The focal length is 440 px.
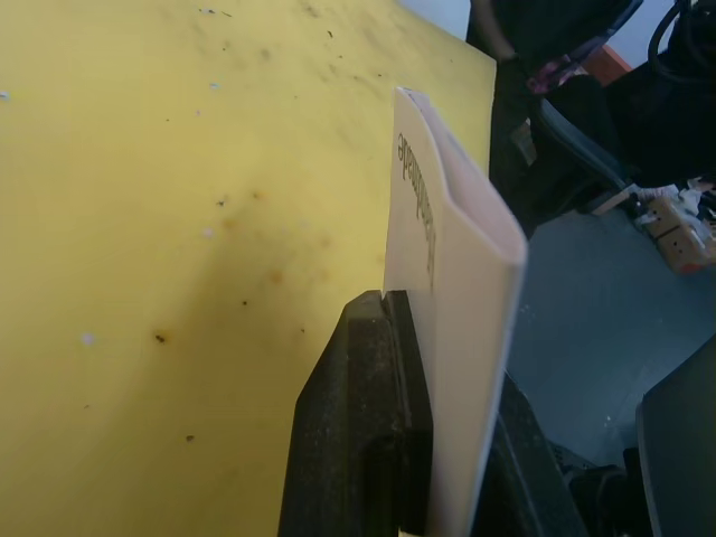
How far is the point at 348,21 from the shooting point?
0.276 m

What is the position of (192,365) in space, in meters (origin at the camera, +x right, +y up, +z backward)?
(-0.045, -0.026, -0.119)

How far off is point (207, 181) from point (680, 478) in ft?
0.755

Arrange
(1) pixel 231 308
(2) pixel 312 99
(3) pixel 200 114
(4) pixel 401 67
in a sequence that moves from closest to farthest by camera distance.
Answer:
(1) pixel 231 308 → (3) pixel 200 114 → (2) pixel 312 99 → (4) pixel 401 67

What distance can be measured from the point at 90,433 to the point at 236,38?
0.597ft

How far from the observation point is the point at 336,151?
0.673ft

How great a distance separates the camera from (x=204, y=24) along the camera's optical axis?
0.657ft

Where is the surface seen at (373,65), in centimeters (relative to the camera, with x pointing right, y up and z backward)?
(0.8, 12.2, -26.4)

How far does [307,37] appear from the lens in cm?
24.1

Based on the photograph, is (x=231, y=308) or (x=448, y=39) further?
(x=448, y=39)

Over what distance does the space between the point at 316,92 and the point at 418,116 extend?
16.3 centimetres

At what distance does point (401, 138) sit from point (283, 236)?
3.39 inches

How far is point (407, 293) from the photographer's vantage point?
0.247ft

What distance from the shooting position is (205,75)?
0.601 ft

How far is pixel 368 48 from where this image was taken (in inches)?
10.73

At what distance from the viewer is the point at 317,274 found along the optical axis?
0.161m

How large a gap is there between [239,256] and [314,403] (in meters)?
0.092

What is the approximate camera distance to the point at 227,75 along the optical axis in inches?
7.52

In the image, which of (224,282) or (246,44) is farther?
(246,44)

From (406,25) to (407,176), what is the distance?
29.1cm

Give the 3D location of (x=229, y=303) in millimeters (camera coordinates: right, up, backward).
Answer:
(-39, -11, -135)

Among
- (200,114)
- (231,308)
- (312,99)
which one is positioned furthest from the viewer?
(312,99)

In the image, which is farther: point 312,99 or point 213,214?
point 312,99
